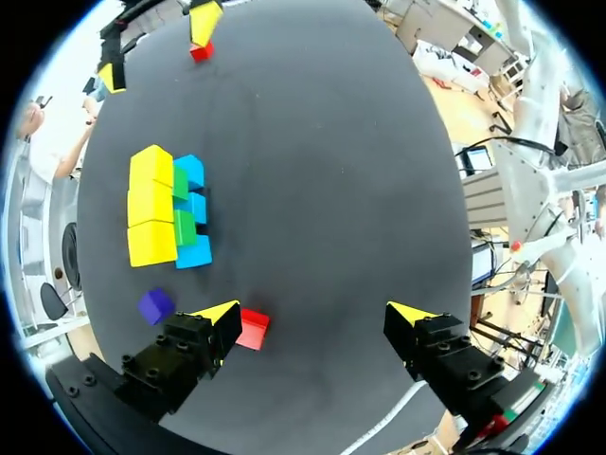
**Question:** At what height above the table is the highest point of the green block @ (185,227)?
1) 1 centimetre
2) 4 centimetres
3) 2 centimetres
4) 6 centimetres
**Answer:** 4)

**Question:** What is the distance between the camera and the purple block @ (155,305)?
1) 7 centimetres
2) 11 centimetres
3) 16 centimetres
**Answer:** 3)

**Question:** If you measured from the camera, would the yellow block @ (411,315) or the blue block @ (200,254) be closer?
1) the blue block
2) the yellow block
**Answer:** 2)

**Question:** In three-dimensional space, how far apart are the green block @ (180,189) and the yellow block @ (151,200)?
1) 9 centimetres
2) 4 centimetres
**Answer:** 2)

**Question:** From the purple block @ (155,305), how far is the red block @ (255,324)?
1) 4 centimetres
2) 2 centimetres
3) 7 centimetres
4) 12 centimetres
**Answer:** 4)

